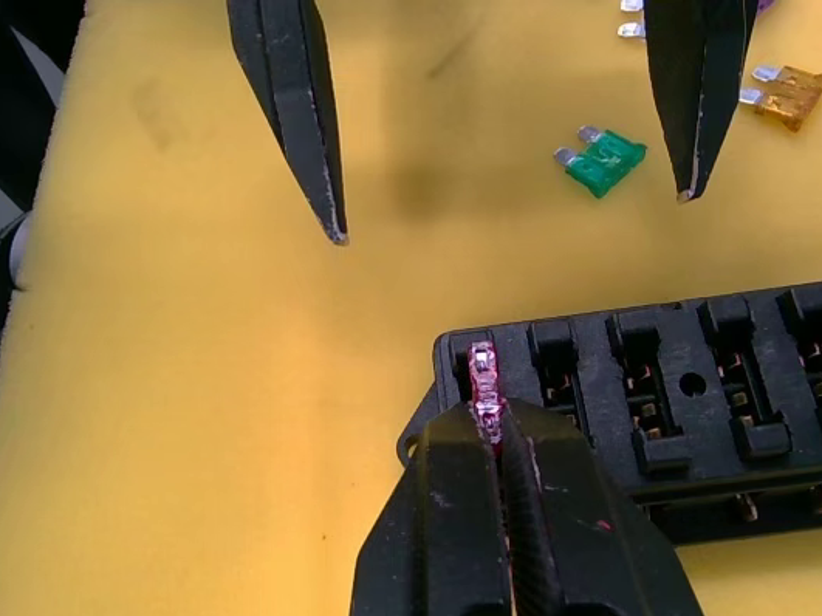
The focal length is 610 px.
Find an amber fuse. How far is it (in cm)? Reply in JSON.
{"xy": [793, 93], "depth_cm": 16.0}
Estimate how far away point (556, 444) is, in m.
0.079
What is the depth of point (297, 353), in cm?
14.6
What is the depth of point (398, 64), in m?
0.179
